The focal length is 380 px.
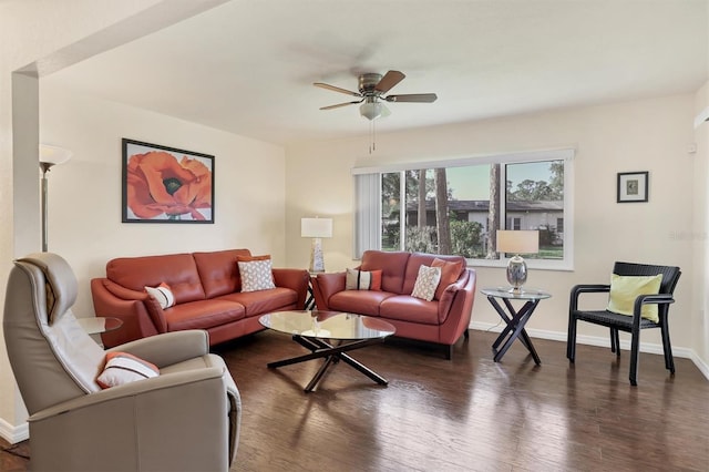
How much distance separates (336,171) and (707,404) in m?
4.46

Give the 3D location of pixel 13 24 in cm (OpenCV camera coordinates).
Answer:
(-191, -118, 215)

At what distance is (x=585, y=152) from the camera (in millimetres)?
4020

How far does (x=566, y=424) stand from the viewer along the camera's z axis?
237 cm

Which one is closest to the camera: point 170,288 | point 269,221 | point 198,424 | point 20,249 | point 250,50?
point 198,424

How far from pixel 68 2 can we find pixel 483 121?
155 inches

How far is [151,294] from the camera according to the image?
10.9 feet

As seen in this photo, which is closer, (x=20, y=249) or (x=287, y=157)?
(x=20, y=249)

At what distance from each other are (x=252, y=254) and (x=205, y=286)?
127 centimetres

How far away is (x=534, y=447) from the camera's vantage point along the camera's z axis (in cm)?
214

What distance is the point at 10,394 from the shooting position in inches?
84.8

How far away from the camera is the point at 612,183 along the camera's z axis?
3.91 meters

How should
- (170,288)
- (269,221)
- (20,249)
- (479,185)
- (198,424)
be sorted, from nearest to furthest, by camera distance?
1. (198,424)
2. (20,249)
3. (170,288)
4. (479,185)
5. (269,221)

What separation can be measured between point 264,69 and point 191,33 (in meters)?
0.66

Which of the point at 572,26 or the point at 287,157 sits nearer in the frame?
the point at 572,26

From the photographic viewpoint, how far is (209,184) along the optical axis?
4766mm

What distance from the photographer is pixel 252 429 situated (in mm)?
2309

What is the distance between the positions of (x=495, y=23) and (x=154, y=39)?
7.13ft

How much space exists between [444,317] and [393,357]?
1.99 feet

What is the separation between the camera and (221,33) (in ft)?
7.98

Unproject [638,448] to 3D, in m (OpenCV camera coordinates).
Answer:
(1.58, 1.18, 2.13)

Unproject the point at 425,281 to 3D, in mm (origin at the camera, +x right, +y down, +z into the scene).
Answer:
(752, 484, 4031)

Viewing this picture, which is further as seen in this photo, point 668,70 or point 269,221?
point 269,221
